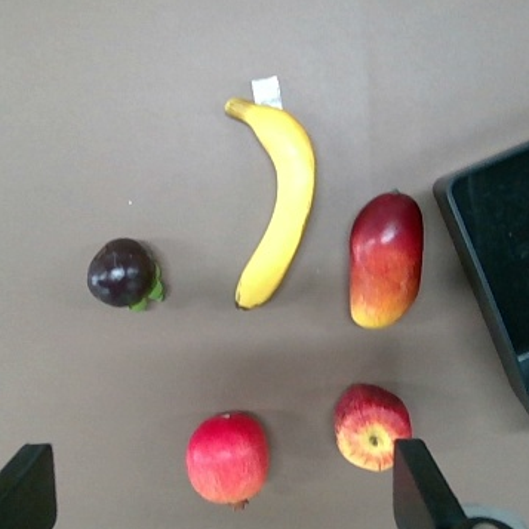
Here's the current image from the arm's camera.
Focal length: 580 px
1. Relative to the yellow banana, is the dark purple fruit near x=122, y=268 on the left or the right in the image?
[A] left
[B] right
[A] left
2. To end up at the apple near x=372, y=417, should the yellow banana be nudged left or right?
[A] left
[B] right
[B] right
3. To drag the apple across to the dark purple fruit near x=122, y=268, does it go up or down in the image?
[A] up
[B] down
[A] up
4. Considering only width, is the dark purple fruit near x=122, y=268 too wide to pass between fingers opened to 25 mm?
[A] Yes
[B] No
[A] Yes
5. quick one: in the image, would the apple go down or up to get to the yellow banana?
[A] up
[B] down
[A] up
